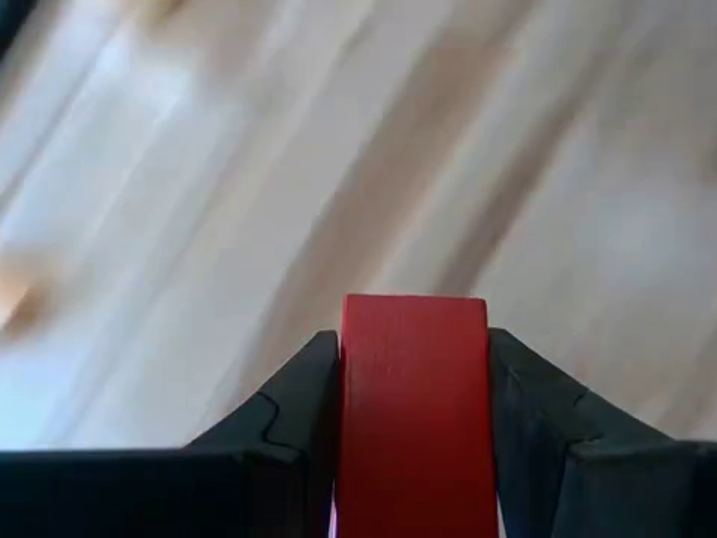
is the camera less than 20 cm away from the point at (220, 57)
Nope.
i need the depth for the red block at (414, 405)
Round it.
That's 9 cm.
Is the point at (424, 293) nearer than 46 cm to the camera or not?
Yep.
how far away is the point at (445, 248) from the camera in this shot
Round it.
Depth: 23 cm.
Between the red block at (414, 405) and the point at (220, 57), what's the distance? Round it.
Somewhere around 28 cm.
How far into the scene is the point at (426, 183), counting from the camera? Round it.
Its depth is about 24 cm.
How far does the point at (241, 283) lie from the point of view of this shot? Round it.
26 cm or so.
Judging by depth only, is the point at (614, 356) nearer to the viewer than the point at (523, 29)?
Yep.
